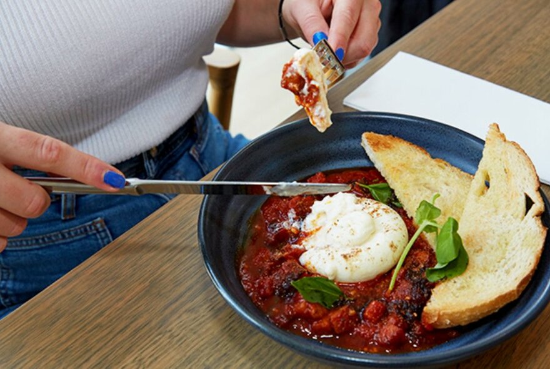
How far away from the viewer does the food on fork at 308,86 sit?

0.564 metres

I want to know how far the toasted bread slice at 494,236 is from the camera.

0.540 metres

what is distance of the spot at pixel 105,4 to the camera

0.636 metres

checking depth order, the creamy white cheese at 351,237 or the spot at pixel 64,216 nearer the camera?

the creamy white cheese at 351,237

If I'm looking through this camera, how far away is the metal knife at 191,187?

0.551 metres

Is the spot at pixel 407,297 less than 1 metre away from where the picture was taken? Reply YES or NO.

YES

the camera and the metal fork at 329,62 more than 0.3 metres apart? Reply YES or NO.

YES

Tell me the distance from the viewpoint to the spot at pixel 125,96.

0.675 metres

